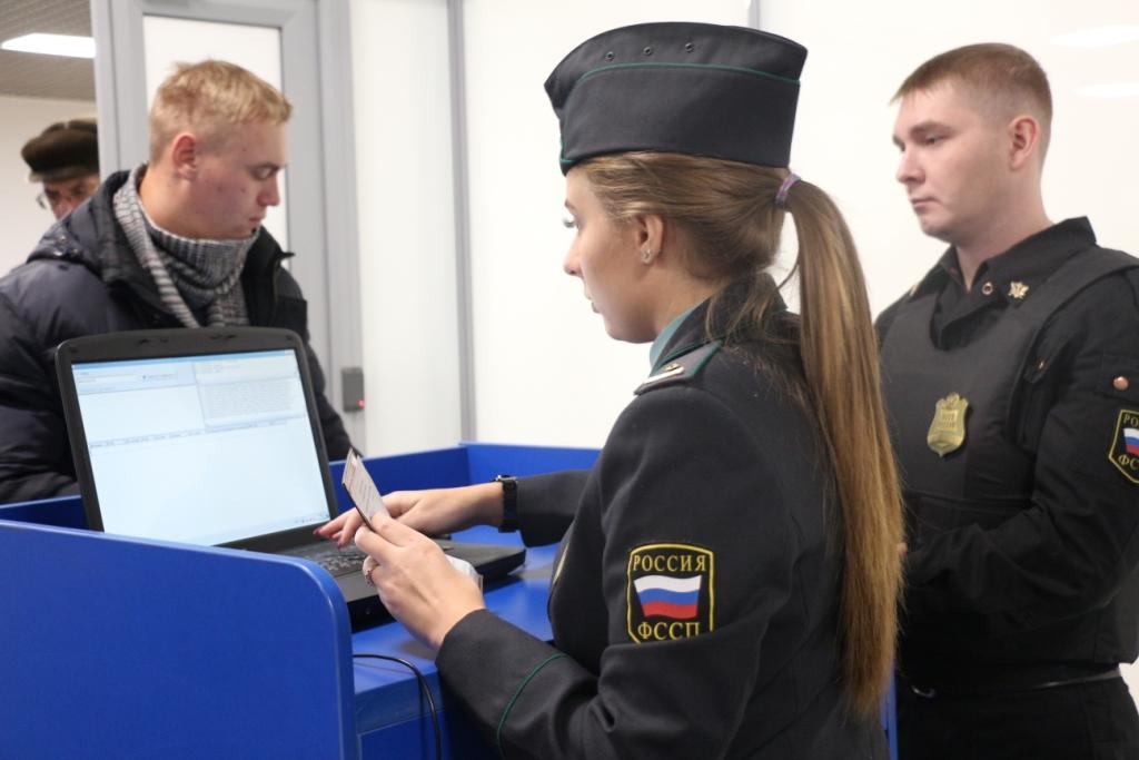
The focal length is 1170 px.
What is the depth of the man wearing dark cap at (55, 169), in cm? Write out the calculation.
Edge pixels: (60, 121), (60, 219)
Actual size ≈ 25.0 cm
Size in pixels = 219 - 121 = 98 px
Distance from the camera = focal length · actual size / size in pixels = 1170 · 25.0 / 98 = 298.5 cm
